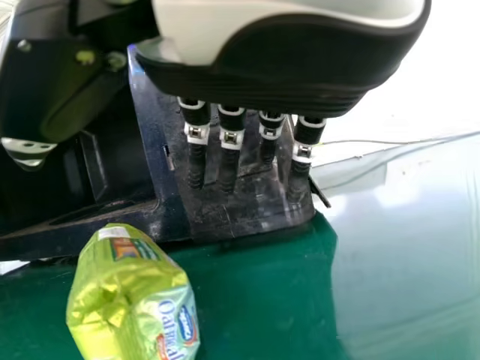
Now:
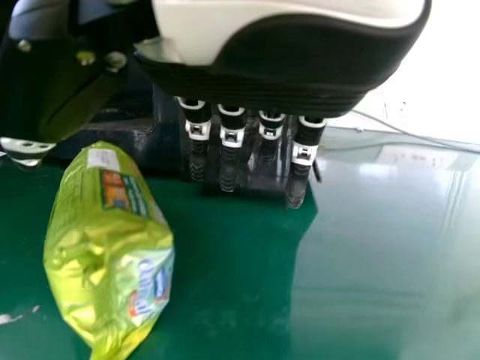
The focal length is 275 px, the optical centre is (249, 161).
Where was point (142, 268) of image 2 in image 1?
[163, 309]
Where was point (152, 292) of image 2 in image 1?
[180, 335]
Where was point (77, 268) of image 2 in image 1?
[99, 320]
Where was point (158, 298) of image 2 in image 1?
[188, 340]
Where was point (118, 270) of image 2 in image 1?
[139, 314]
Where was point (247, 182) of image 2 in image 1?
[258, 228]
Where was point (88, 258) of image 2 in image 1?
[105, 308]
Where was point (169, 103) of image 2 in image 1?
[167, 176]
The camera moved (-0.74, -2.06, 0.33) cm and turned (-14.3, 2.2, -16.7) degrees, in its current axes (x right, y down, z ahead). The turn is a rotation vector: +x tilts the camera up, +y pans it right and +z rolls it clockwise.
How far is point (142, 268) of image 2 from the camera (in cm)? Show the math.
Same point in image 1: (163, 309)
Lens distortion: too large to triangulate
Depth by eye ≈ 9.5 cm
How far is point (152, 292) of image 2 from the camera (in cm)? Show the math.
Same point in image 1: (180, 335)
Lens distortion: too large to triangulate
Depth by eye ≈ 10.0 cm
